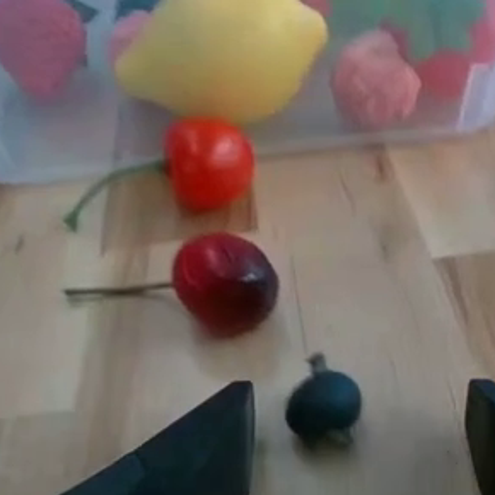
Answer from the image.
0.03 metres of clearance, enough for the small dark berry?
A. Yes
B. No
A
